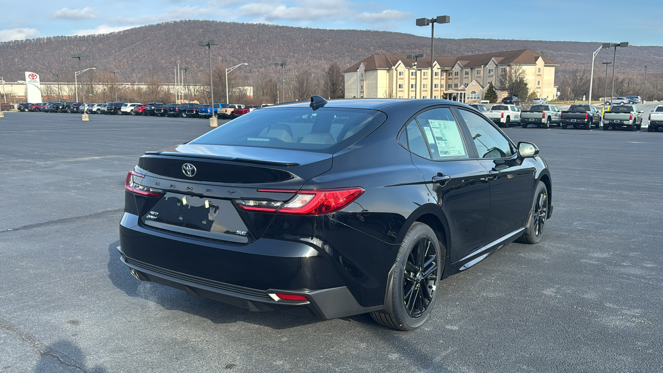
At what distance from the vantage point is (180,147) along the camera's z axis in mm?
3938

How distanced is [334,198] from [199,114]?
62567 millimetres

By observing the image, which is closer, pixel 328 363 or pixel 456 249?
pixel 328 363

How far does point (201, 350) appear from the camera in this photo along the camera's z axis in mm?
3500

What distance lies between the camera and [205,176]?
3.37m

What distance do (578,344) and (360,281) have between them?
1558mm

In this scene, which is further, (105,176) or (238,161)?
(105,176)

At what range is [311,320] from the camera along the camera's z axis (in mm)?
4016

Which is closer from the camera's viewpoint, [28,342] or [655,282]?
[28,342]

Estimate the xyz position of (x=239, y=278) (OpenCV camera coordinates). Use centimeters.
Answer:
(-55, 55, 322)

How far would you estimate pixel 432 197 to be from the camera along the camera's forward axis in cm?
386

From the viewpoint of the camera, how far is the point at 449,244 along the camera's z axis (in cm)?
417

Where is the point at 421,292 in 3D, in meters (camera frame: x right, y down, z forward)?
(0.66, 0.78, 3.96)

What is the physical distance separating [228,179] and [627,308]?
3.27m

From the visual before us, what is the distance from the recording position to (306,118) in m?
4.24

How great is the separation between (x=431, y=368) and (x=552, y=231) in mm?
4250

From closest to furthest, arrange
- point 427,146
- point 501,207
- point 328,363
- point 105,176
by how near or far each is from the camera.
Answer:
point 328,363, point 427,146, point 501,207, point 105,176

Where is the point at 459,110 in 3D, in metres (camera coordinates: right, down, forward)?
(1.16, -0.69, 4.86)

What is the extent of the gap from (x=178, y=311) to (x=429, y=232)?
2.03m

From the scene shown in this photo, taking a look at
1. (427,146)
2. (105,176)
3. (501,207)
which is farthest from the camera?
(105,176)

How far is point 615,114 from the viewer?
117ft

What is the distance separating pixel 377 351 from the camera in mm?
3502

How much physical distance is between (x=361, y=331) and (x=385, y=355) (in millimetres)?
399
